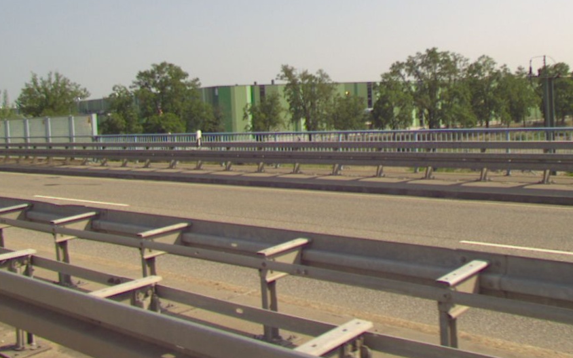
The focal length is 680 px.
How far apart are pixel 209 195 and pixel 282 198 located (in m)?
2.07

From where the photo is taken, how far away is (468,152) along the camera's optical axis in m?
14.2

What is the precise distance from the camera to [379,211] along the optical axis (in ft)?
40.1

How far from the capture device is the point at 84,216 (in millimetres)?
13077

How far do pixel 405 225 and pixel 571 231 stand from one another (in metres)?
2.38

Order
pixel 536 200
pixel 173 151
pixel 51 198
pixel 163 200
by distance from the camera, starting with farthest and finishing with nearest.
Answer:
pixel 173 151
pixel 51 198
pixel 163 200
pixel 536 200

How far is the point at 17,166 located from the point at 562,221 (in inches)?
924

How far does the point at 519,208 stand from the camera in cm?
1174

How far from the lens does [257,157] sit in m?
18.3

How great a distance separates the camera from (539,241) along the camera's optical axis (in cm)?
882

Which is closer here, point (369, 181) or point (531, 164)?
point (531, 164)

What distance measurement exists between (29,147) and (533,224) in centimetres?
2281

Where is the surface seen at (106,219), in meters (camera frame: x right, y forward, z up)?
(-3.26, 12.37, -0.69)

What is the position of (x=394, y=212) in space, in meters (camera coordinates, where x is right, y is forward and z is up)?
(1.93, 12.13, -0.57)

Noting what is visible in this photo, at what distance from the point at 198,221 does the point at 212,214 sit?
2.62 ft

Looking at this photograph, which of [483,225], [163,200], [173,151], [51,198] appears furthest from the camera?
[173,151]

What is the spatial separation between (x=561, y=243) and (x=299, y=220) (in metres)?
4.34

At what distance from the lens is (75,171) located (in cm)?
2408

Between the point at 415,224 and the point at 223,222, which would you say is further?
the point at 223,222

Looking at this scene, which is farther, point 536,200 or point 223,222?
point 536,200

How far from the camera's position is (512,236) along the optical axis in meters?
9.20

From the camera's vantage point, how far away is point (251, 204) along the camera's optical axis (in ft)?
45.9

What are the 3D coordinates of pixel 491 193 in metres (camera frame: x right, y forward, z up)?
(3.95, 13.06, -0.27)
